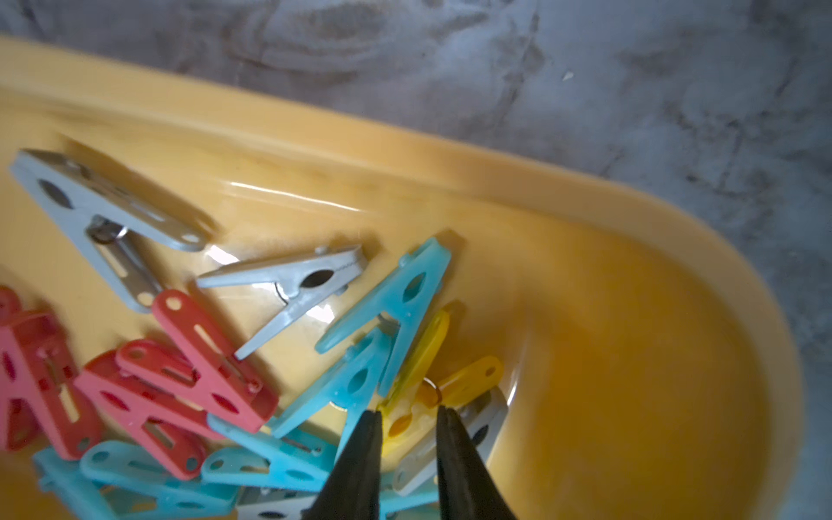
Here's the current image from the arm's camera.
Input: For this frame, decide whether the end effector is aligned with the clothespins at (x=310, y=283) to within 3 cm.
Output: No
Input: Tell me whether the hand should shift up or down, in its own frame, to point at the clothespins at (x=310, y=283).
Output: Up
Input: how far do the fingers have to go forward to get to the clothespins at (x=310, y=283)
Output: 0.9 in
